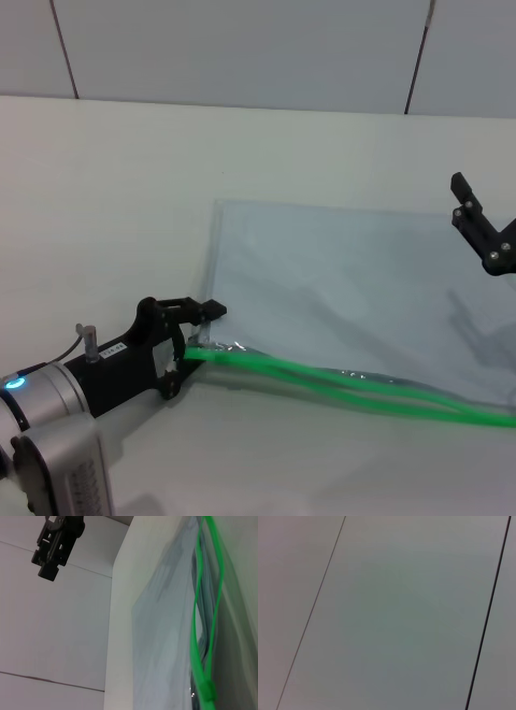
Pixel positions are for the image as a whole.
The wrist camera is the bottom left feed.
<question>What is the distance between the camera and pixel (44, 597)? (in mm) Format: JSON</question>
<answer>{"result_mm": 667}</answer>
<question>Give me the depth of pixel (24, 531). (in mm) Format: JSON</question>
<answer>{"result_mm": 769}</answer>
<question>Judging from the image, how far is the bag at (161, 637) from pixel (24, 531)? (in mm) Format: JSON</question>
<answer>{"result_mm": 618}</answer>
